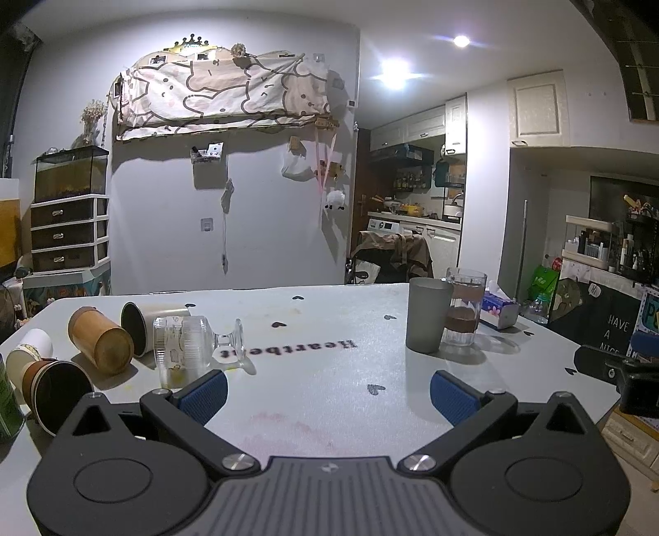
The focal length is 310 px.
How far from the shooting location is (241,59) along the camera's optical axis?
1.018 meters

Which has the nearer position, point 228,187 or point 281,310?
point 281,310

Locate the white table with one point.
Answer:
[330,371]

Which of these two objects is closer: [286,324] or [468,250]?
[286,324]

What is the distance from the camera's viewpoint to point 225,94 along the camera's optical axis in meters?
1.052

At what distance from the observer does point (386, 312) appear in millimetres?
667

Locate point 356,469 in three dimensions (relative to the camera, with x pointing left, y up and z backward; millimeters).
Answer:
(-6, -36, -59)

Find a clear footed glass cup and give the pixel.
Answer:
(188,349)

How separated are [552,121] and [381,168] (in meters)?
2.585

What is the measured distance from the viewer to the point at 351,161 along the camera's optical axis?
1349mm

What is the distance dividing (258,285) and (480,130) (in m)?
1.844

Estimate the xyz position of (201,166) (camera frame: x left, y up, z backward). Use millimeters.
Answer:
(546, 575, -1152)

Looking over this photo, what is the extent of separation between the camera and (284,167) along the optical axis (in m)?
1.270

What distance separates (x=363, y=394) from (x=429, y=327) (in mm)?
177

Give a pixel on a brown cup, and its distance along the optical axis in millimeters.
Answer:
(99, 344), 318 millimeters

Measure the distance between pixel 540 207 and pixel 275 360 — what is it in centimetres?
221.4

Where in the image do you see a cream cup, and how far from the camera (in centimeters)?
[150,320], 38.7 centimeters

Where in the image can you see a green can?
[8,406]

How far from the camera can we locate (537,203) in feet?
5.716

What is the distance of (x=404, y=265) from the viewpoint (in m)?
1.561

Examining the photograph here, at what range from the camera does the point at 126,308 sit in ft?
1.316
